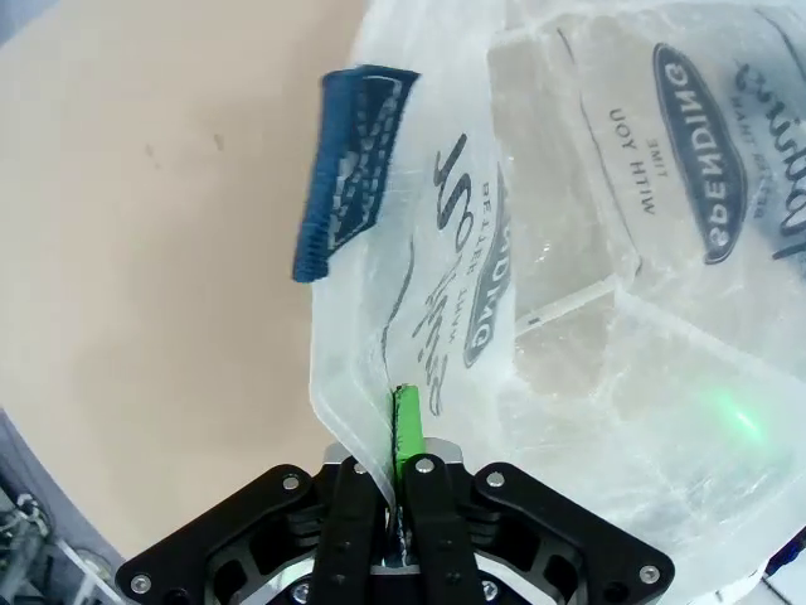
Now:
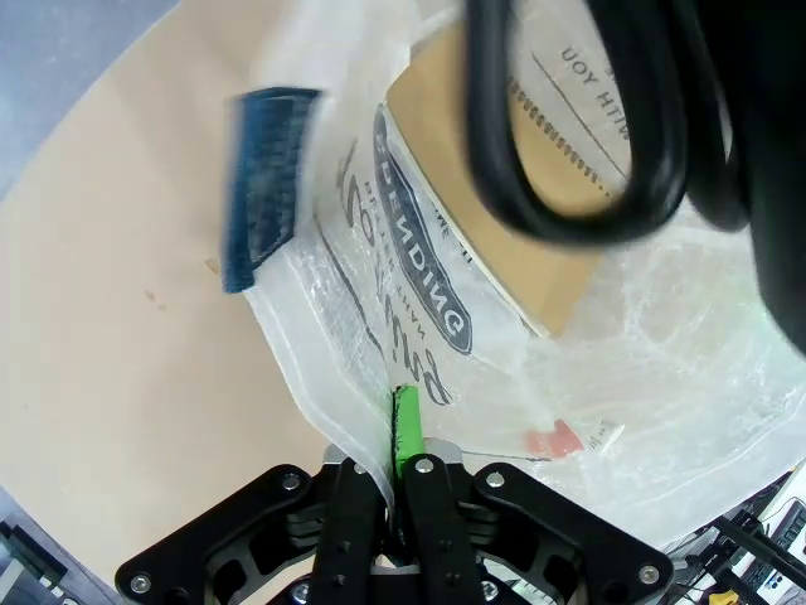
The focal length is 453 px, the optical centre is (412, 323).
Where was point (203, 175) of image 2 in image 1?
[247, 60]
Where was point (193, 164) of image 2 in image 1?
[242, 46]
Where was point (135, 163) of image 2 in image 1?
[187, 26]
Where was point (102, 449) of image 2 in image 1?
[55, 291]
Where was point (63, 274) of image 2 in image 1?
[78, 109]
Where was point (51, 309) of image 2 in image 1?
[54, 139]
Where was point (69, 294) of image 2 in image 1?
[77, 130]
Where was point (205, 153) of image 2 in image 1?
[258, 40]
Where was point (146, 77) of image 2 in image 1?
out of view
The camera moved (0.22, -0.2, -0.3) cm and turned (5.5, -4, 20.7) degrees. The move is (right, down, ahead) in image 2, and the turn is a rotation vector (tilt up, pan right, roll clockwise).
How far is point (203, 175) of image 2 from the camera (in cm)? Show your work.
Same point in image 1: (247, 60)
Lens distortion: too large to triangulate
Depth ≈ 30.8 cm
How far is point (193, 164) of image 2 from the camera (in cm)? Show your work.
Same point in image 1: (242, 46)
Lens distortion: too large to triangulate
Depth ≈ 30.4 cm
